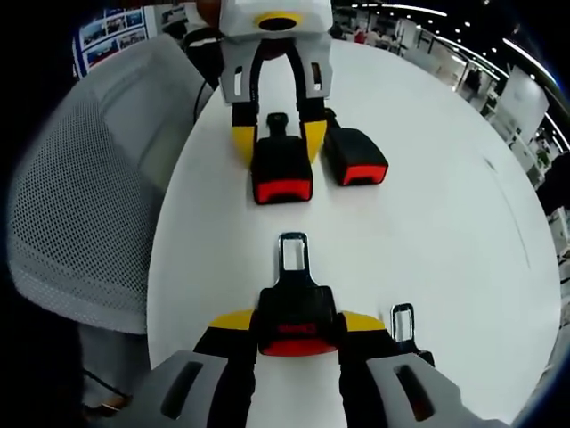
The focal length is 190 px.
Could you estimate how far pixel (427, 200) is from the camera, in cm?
Close to 18.1cm.
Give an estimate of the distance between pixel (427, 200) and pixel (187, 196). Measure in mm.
~274mm
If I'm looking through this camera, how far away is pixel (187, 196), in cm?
18.0cm from the camera.
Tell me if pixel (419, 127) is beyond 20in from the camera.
No
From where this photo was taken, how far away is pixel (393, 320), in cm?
Close to 12.0cm.
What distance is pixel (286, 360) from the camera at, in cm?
Looks like 11.1cm.
